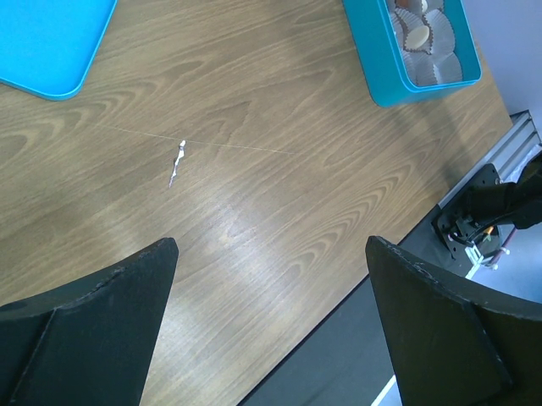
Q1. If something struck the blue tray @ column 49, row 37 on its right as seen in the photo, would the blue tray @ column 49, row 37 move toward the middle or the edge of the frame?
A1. the edge

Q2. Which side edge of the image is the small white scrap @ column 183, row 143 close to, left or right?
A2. left

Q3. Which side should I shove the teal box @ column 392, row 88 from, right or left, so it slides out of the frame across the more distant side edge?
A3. right

